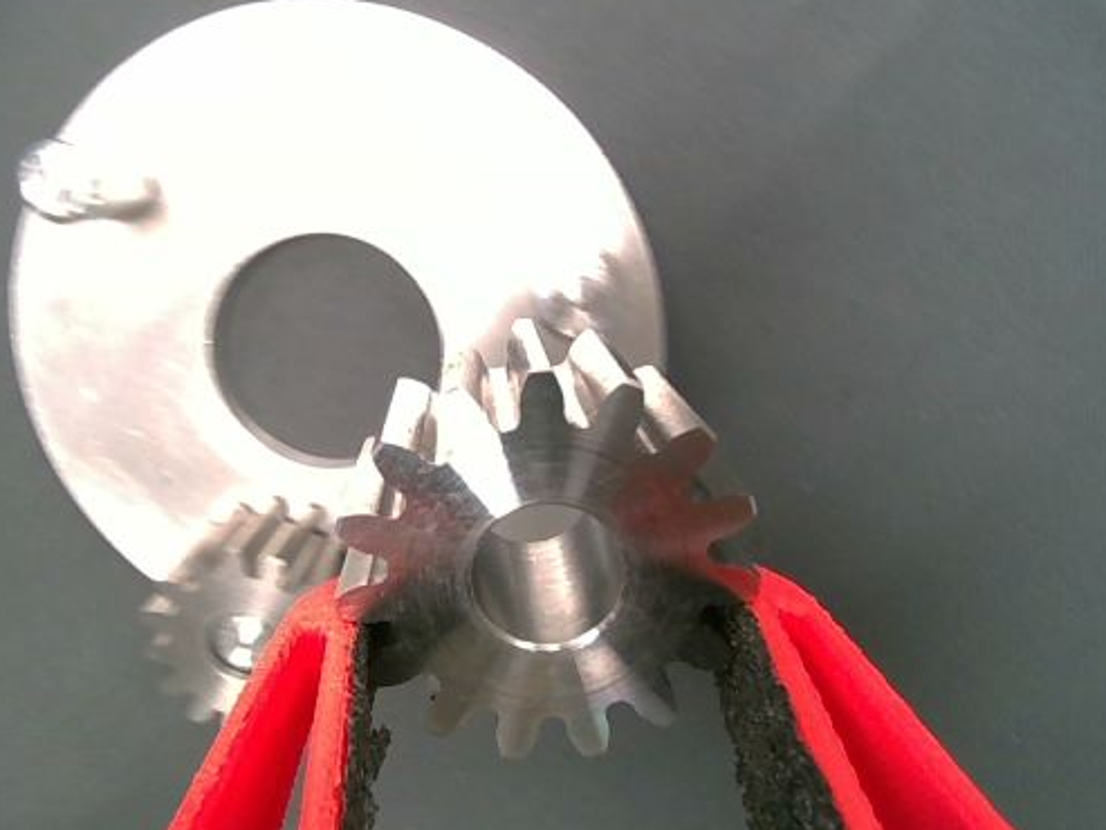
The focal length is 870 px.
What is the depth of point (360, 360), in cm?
18.2
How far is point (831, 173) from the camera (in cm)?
16.3
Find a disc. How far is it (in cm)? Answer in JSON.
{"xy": [301, 126], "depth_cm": 16.5}
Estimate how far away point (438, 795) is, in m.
0.211
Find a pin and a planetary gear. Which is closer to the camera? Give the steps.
Pin: pixel (77, 182), depth ≈ 14.7 cm
Planetary gear: pixel (546, 559), depth ≈ 9.3 cm
Depths: 9.3 < 14.7
Answer: planetary gear
